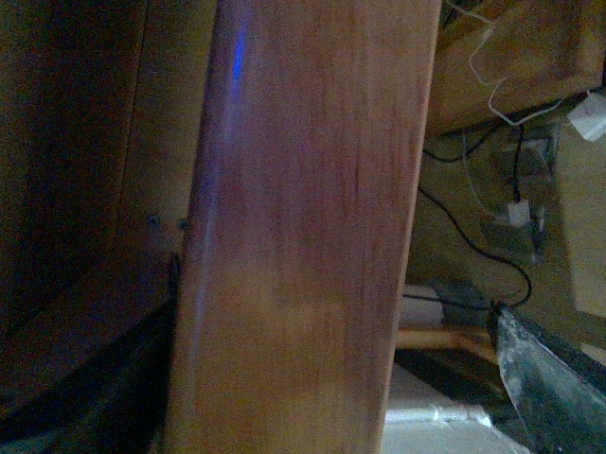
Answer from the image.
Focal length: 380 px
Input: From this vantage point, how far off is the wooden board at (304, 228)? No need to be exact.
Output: From the look of it, the wooden board at (304, 228) is 7 cm from the camera.
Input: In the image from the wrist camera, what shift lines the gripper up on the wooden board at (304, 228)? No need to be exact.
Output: The in-plane displacement between the gripper axis and the wooden board at (304, 228) amounts to 1 cm left and 3 cm up.
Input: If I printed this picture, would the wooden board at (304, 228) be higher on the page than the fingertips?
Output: Yes.
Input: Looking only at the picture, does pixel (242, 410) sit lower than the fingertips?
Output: Yes.
